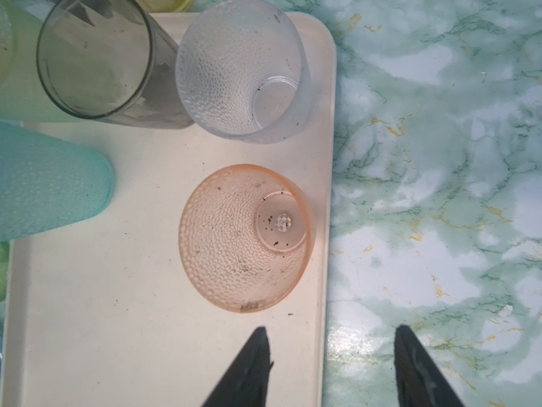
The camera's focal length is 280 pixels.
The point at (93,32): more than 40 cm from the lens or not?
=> No.
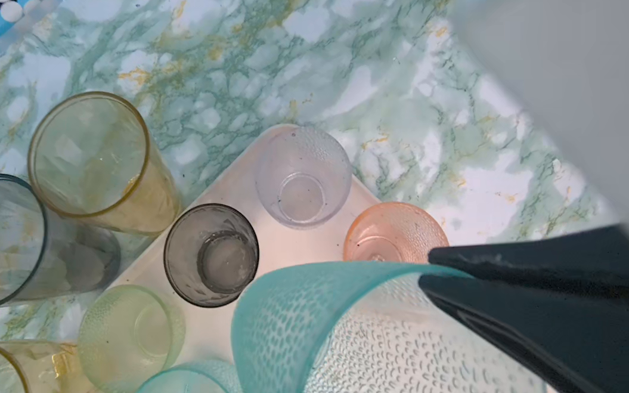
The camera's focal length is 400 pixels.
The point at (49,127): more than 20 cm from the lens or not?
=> Yes.
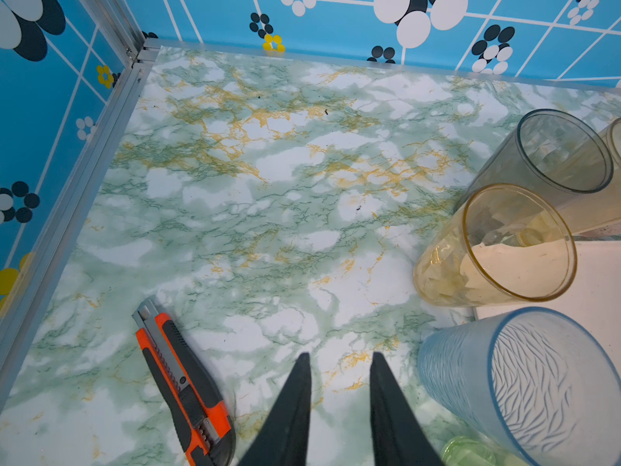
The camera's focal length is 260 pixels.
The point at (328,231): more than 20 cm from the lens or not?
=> Yes.
